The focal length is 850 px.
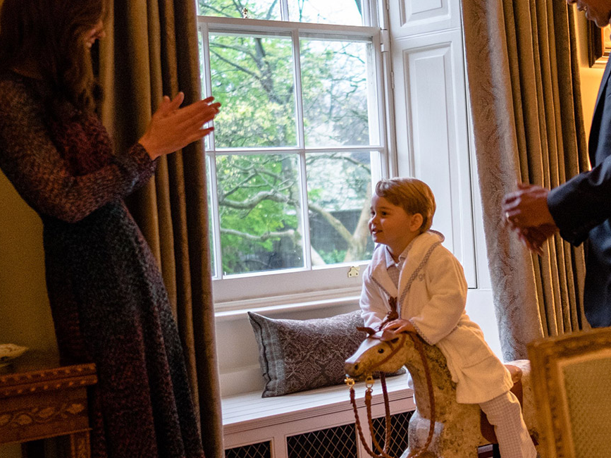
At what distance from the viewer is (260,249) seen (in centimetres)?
339

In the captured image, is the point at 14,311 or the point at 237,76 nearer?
the point at 14,311

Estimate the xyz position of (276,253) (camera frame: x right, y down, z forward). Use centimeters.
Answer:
(-11, 10, 342)

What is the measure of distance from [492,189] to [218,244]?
1087 millimetres

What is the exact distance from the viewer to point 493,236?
3269 millimetres

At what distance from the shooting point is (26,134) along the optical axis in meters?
1.99

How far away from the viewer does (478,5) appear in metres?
3.30

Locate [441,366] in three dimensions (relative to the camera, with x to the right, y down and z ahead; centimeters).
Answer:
(36, 36, 222)

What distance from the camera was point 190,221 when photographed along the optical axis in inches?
105

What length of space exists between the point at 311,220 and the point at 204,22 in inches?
34.5

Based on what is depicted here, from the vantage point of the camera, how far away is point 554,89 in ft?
11.4

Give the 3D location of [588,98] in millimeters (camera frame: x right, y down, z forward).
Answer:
(1350, -625, 3946)

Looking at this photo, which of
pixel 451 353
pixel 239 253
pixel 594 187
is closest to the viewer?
pixel 594 187

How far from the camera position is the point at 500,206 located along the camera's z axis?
325 centimetres

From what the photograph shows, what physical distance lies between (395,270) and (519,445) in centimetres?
58

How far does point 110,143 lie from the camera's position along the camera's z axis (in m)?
2.16

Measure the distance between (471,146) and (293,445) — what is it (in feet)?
4.68

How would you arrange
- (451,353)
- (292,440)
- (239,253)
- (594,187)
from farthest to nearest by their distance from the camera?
1. (239,253)
2. (292,440)
3. (451,353)
4. (594,187)

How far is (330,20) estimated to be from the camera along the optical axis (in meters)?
3.55

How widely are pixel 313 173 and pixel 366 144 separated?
0.97 feet

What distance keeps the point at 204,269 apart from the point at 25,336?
21.5 inches

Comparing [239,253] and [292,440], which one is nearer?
[292,440]

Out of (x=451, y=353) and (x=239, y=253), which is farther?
(x=239, y=253)
